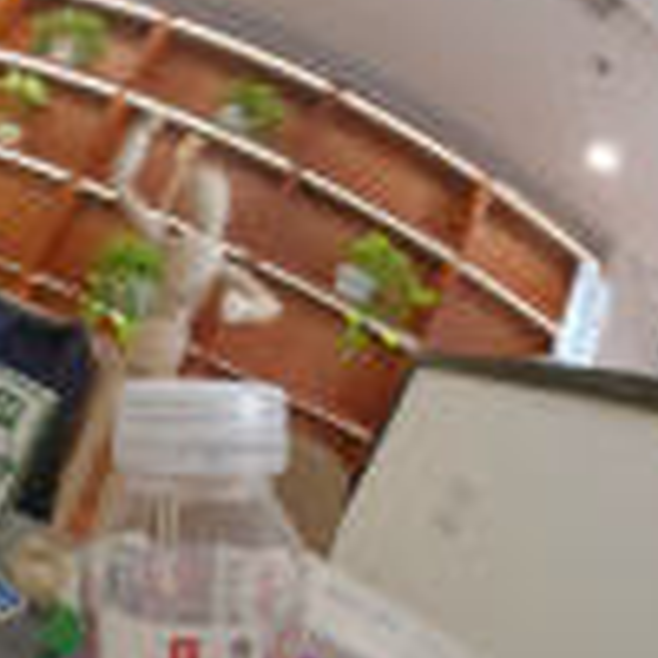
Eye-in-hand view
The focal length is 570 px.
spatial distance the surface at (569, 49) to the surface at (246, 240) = 1.48 m
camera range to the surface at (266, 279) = 2.27 m
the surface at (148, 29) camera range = 2.17 m
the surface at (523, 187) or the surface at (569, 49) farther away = the surface at (523, 187)
